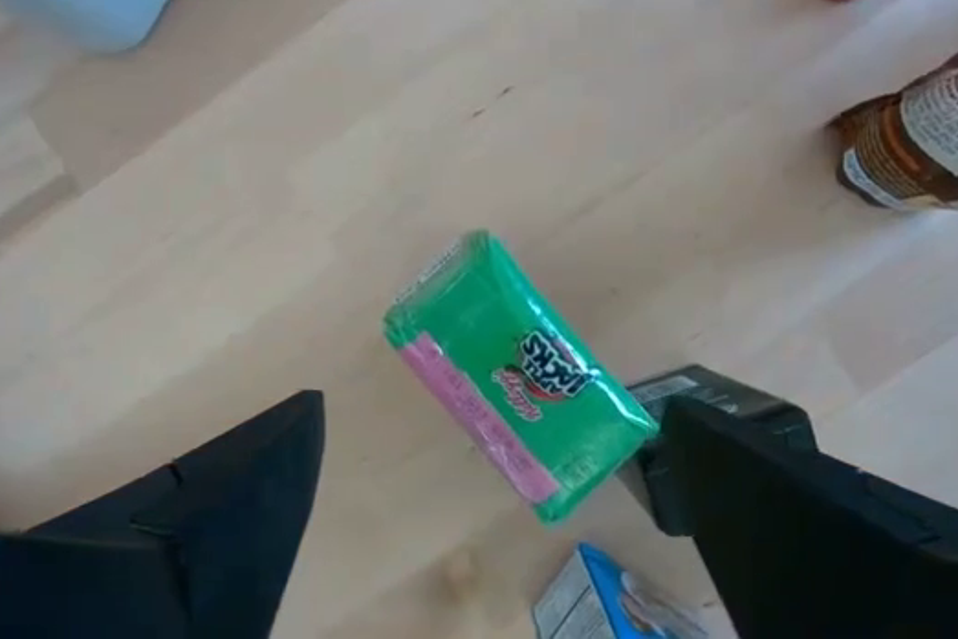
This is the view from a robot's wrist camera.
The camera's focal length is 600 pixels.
**To aim the TCP right at the green packet near x=554, y=420, is that up or down in the image?**
down

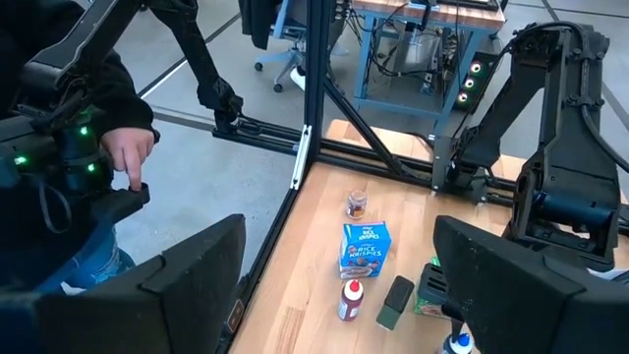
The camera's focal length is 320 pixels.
**To aim the TCP right at the red lid near x=355, y=285, is that up or down in the image?**
down

